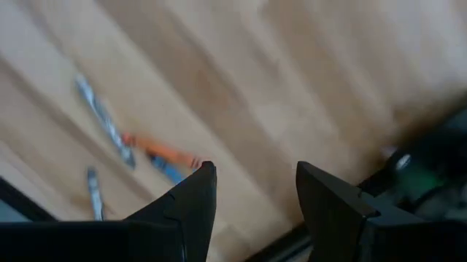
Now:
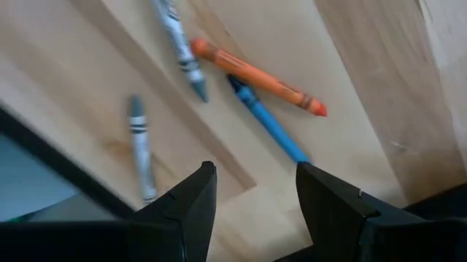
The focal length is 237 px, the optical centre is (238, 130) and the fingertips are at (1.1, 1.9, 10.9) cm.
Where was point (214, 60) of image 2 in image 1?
[135, 143]
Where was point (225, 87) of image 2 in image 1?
[147, 158]
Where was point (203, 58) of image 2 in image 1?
[129, 144]
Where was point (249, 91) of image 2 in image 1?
[160, 158]
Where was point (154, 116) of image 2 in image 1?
[104, 179]
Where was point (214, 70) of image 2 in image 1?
[138, 150]
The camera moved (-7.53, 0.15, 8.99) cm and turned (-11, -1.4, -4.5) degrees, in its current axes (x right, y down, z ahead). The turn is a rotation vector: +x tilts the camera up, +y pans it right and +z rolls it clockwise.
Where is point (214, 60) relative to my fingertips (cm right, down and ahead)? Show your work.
In image 1: (135, 143)
Lens distortion: small
Corrected for the turn = (135, 143) rotated by (11, 1.4, 4.5) degrees = (142, 89)
Disparity in x = 142 - 214 = -72 px
Pixels from centre = 142 - 238 = -96 px
Depth = (focal length * move right - pixels from centre * move ahead) / disparity = (237 * (-7.53) - (-96) * 8.99) / (-72) = (-1784.61 - (-863.04)) / (-72) = -921.57 / (-72) = 12.8 cm
Right of the camera = (x - centre x) * depth / focal length = (214 - 238) * 12.8 / 237 = -1.3 cm
Down from the camera = (y - centre y) * depth / focal length = (60 - 130) * 12.8 / 237 = -3.8 cm
Offset = (right, down, depth) - fingertips = (-1.3, -3.8, 12.8) - (1.1, 1.9, 10.9) = (-2.4, -5.7, 1.9) cm
Is that point where the fingertips would close? no
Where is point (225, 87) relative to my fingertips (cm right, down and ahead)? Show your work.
In image 1: (147, 158)
Lens distortion: small
Corrected for the turn = (147, 158) rotated by (11, 1.4, 4.5) degrees = (154, 105)
Disparity in x = 154 - 225 = -71 px
Pixels from centre = 154 - 238 = -84 px
Depth = (focal length * move right - pixels from centre * move ahead) / disparity = (237 * (-7.53) - (-84) * 8.99) / (-71) = (-1784.61 - (-755.16)) / (-71) = -1029.45 / (-71) = 14.5 cm
Right of the camera = (x - centre x) * depth / focal length = (225 - 238) * 14.5 / 237 = -0.8 cm
Down from the camera = (y - centre y) * depth / focal length = (87 - 130) * 14.5 / 237 = -2.6 cm
Offset = (right, down, depth) - fingertips = (-0.8, -2.6, 14.5) - (1.1, 1.9, 10.9) = (-1.9, -4.5, 3.6) cm
Is that point where the fingertips would close? no
